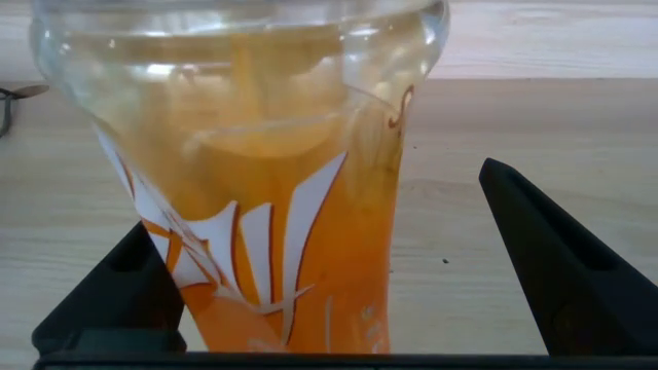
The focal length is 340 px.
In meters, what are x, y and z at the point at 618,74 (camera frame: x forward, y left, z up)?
(0.402, -0.347, 0.131)

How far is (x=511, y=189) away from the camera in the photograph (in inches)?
4.09

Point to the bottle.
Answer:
[278,154]

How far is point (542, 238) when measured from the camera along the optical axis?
88 millimetres

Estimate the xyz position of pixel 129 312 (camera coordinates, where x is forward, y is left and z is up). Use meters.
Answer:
(0.069, 0.041, -0.027)

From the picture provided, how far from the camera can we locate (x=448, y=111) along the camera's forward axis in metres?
0.362

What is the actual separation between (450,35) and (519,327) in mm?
328

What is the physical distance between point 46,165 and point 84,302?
1.099 feet

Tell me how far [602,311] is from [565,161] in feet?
0.893

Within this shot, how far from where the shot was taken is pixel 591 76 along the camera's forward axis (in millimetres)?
406

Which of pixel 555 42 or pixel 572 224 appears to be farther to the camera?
pixel 555 42

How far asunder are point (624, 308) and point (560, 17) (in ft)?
1.363

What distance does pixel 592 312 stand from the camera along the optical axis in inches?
2.81

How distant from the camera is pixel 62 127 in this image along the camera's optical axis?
1.246 feet

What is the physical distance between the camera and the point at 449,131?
33.3 cm

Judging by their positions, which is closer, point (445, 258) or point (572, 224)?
point (572, 224)

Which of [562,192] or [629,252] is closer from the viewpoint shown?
[629,252]

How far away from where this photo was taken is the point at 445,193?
26.4 centimetres
